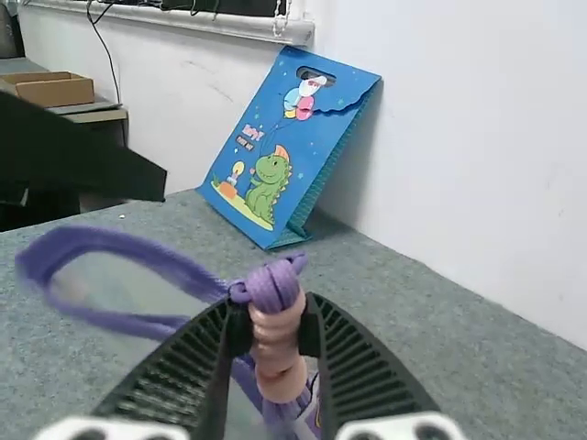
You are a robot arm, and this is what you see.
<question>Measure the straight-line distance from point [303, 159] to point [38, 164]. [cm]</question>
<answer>Just about 45.8 cm.</answer>
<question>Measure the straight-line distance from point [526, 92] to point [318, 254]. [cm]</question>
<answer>Just about 29.9 cm.</answer>
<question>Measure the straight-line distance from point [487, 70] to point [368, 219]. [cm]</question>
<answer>Just about 24.9 cm.</answer>
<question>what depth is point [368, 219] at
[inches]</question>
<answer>Point [368, 219] sits about 23.6 in away.</answer>
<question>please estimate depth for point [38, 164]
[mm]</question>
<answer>That's 101 mm.</answer>
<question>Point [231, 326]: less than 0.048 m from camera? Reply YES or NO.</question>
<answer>NO</answer>
